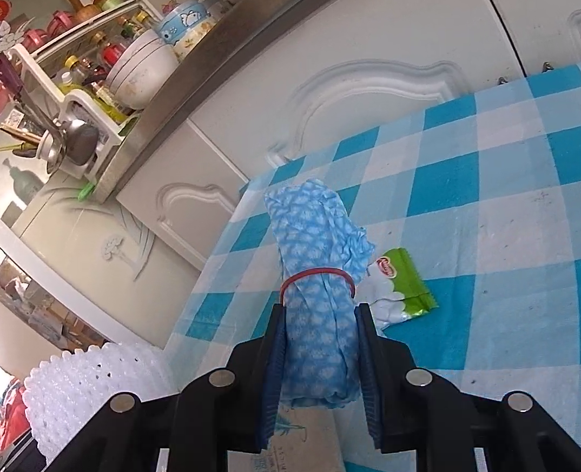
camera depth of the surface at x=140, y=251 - 34 inches.
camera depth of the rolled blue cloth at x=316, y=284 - 5 inches.
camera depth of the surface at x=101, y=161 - 25 inches.
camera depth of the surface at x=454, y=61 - 11 inches.
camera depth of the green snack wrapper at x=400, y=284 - 7 inches.
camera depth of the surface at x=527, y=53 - 9 inches.
